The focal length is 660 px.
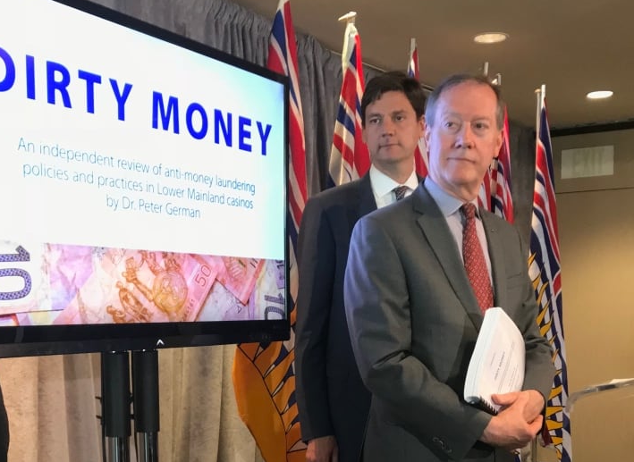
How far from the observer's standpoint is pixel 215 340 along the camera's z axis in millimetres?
1497

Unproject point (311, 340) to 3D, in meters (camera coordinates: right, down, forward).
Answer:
(-0.01, 0.29, 1.72)

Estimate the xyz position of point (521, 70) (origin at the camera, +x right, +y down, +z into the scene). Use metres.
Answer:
(1.26, -0.99, 4.04)

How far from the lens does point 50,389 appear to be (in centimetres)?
214

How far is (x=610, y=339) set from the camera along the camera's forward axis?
5348mm

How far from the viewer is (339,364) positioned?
5.54 feet

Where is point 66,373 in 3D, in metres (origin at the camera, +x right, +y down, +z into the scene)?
(-0.85, 0.48, 2.21)

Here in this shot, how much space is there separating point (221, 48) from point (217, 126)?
5.09 ft

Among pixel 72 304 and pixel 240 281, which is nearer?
pixel 72 304

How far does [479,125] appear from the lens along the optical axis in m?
1.27

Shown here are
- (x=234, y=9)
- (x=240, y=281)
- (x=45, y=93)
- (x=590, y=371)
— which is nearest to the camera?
(x=45, y=93)

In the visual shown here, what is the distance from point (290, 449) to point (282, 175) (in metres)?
0.99

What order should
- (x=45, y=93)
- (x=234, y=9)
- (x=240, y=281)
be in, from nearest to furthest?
(x=45, y=93), (x=240, y=281), (x=234, y=9)

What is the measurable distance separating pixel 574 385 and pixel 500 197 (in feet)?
7.51

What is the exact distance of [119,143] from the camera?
134 centimetres

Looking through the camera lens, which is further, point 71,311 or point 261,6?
point 261,6

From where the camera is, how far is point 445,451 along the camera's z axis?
44.4 inches

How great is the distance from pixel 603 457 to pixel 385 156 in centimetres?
449

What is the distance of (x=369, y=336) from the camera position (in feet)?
3.82

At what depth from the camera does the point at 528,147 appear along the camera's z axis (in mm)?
5652

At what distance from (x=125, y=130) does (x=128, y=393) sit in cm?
54

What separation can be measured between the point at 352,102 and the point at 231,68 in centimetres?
130

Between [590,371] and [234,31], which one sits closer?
[234,31]
